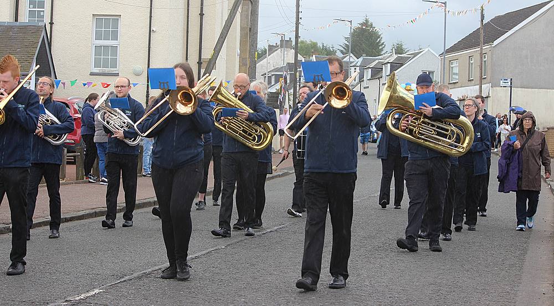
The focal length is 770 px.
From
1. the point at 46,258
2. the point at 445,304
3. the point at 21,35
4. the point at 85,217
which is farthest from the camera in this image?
the point at 21,35

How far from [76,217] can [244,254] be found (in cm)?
416

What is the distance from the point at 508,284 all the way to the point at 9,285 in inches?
180

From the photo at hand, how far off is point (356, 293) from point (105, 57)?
22.3m

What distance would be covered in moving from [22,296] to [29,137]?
1809 mm

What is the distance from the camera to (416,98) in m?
8.89

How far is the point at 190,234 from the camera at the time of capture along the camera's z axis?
6984mm

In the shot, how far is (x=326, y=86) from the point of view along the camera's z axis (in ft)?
22.0

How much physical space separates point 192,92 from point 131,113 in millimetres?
3864

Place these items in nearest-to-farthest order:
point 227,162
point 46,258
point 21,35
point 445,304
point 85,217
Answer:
point 445,304 → point 46,258 → point 227,162 → point 85,217 → point 21,35

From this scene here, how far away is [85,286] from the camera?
661 centimetres

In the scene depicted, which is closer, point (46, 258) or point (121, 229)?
point (46, 258)

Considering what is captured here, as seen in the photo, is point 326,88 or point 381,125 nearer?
point 326,88

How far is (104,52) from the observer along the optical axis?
27391mm

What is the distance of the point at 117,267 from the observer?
7.56 metres

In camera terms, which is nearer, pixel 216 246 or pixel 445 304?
pixel 445 304

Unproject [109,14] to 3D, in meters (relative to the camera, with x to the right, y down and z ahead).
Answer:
(-5.93, -4.91, 27.19)

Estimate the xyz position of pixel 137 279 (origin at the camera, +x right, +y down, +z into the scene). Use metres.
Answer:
(-1.26, 1.14, 6.96)

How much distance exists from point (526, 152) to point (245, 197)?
14.4 feet

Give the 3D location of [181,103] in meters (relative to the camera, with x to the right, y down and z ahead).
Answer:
(-0.85, -0.44, 6.90)

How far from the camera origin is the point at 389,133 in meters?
13.9

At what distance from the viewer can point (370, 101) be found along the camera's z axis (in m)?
77.0

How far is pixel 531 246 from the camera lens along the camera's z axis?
994 cm
